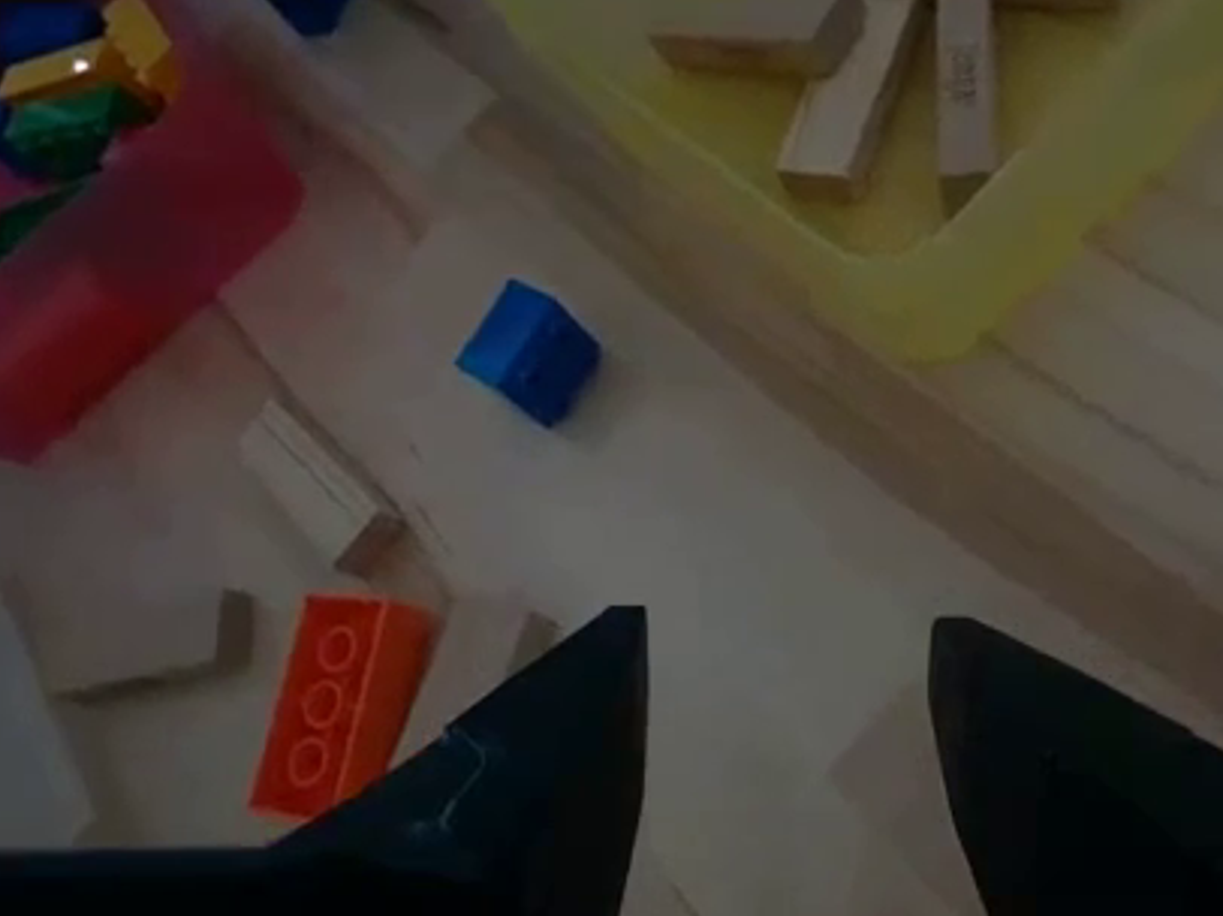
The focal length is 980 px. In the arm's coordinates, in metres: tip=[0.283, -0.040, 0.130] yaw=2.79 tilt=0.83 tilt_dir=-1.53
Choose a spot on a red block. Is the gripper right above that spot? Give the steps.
Red block: pixel (359, 652)
Going straight down, the gripper lands at: (984, 766)
Error right in the picture ≈ -0.168 m
Error up in the picture ≈ 0.034 m
Picture right, in the arm's axes = (cos(yaw), sin(yaw)) = (cos(2.79), sin(2.79)) = (-0.939, 0.344)
Picture up, in the arm's axes = (-sin(yaw), cos(yaw)) = (-0.344, -0.939)
Move = error right · picture right + error up · picture up = -0.168 · (-0.939, 0.344) + 0.034 · (-0.344, -0.939) = (0.146, -0.090) m
Goal = tip + move = (0.283, -0.040) + (0.146, -0.090) = (0.429, -0.130) m
Length of the move = √(0.146² + (-0.090)²) = 0.172 m
Lined up (within 0.02 m)? 0.172 ≥ 0.02, so no
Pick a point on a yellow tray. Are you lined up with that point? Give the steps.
Yellow tray: pixel (1116, 79)
Going straight down, the gripper lands at: (984, 766)
Error right in the picture ≈ 0.052 m
Error up in the picture ≈ 0.140 m
Picture right, in the arm's axes = (cos(yaw), sin(yaw)) = (cos(2.79), sin(2.79)) = (-0.939, 0.344)
Picture up, in the arm's axes = (-sin(yaw), cos(yaw)) = (-0.344, -0.939)
Move = error right · picture right + error up · picture up = 0.052 · (-0.939, 0.344) + 0.140 · (-0.344, -0.939) = (-0.097, -0.114) m
Goal = tip + move = (0.283, -0.040) + (-0.097, -0.114) = (0.186, -0.154) m
Length of the move = √((-0.097)² + (-0.114)²) = 0.150 m
Lined up (within 0.02 m)? 0.150 ≥ 0.02, so no
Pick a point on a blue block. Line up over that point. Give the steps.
Blue block: pixel (528, 354)
Going straight down, the gripper lands at: (984, 766)
Error right in the picture ≈ -0.113 m
Error up in the picture ≈ 0.117 m
Picture right, in the arm's axes = (cos(yaw), sin(yaw)) = (cos(2.79), sin(2.79)) = (-0.939, 0.344)
Picture up, in the arm's axes = (-sin(yaw), cos(yaw)) = (-0.344, -0.939)
Move = error right · picture right + error up · picture up = -0.113 · (-0.939, 0.344) + 0.117 · (-0.344, -0.939) = (0.066, -0.149) m
Goal = tip + move = (0.283, -0.040) + (0.066, -0.149) = (0.349, -0.189) m
Length of the move = √(0.066² + (-0.149)²) = 0.163 m
Lined up already (within 0.02 m)? 0.163 ≥ 0.02, so no
